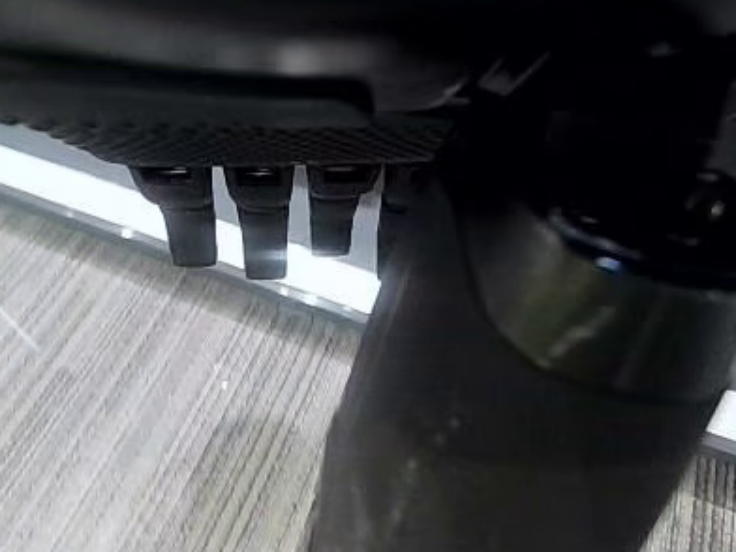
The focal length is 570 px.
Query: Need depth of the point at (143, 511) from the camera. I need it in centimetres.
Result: Maybe 47.1 cm.
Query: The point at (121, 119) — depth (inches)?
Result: Maybe 2.5 in.
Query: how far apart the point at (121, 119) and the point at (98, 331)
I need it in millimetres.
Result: My estimate is 547 mm.
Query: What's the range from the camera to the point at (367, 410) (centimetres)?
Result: 6.5 cm.
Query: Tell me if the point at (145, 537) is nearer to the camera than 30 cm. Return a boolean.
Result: False
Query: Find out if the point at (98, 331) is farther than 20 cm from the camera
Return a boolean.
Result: True
